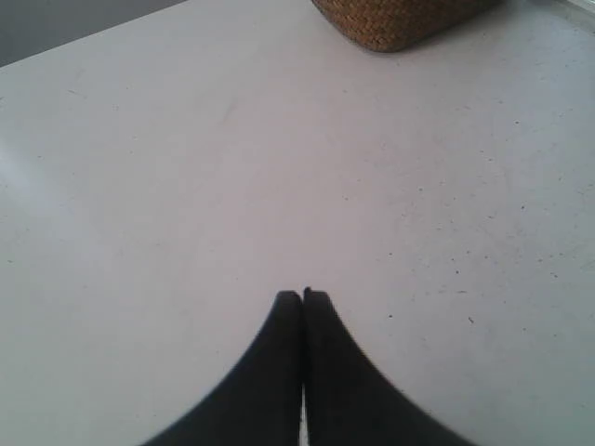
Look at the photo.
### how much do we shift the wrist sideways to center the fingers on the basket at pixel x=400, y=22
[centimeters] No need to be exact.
right: 9

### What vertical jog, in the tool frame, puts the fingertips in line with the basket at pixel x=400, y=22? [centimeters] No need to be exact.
up: 8

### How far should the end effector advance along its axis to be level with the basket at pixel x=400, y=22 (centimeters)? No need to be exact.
32

